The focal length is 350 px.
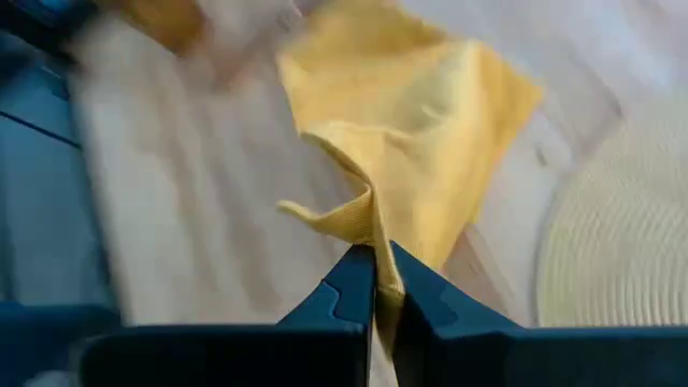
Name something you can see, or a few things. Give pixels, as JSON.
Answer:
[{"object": "napkin", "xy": [366, 219]}]

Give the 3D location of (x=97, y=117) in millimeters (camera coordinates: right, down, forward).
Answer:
(-321, -100, 448)

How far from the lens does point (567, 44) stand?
29.1 cm

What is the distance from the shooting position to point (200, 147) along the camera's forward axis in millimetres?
387

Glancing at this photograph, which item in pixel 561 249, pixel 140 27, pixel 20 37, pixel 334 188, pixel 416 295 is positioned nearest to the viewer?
pixel 416 295

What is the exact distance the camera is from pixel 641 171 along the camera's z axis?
258 millimetres

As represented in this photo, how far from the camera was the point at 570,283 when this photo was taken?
25.8cm

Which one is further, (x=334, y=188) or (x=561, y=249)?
(x=334, y=188)

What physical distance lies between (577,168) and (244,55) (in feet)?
1.143

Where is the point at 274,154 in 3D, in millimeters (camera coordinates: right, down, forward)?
(-72, -42, 356)

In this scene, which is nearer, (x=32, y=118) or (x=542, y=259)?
(x=542, y=259)

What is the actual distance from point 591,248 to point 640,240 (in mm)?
32

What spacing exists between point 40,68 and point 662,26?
28.40 inches

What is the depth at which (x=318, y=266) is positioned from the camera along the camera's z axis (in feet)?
1.049

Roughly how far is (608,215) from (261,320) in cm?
30.1

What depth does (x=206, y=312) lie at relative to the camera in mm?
345

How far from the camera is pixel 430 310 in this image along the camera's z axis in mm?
63

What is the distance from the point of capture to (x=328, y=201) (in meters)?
0.329
